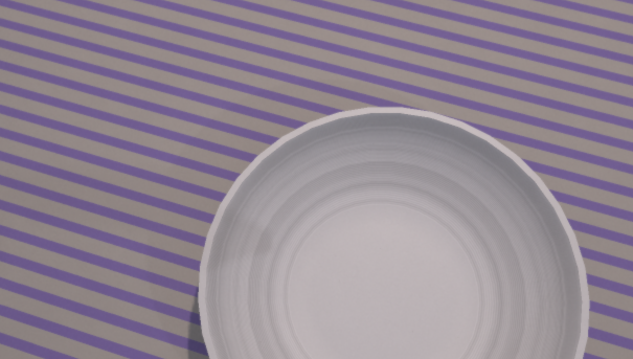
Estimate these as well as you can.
(1) distance from the bowl located at [392, 289] to point [30, 180] in centimeters? A rough figure will do. Reply in plain English.
Solution: 19 centimetres or so.
(2) What's the depth of the bowl located at [392, 289] in this frame in centimeters? A rough figure will do. Reply in plain English.
Solution: About 29 centimetres.
(3) Give the 3D distance separating point [236, 120] and point [271, 312]. Report lengths in centimeters. A rough figure will do. Reply in plain English.
Solution: Roughly 10 centimetres in a straight line.
(4) What's the distance from my viewpoint to point [26, 357] in centimeters? A rough figure will do. Reply in plain English.
Solution: Approximately 28 centimetres.
(5) Is distance camera to point [271, 312] smaller than 55 centimetres? Yes or no?
Solution: yes
